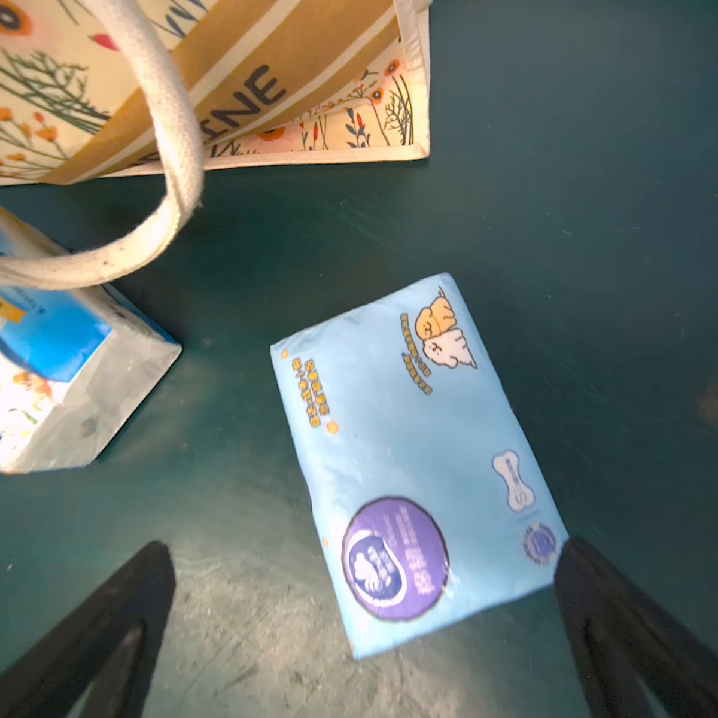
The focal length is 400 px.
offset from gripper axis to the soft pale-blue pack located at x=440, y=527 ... Right by 1 inch and down by 2 inches
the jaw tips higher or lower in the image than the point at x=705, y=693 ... Higher
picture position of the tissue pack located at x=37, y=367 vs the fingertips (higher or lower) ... Higher
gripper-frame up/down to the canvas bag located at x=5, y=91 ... Up by 4 inches
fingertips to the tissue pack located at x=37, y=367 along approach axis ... 4 inches
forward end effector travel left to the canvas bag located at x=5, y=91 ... 4 inches
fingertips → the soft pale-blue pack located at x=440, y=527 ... 4 inches
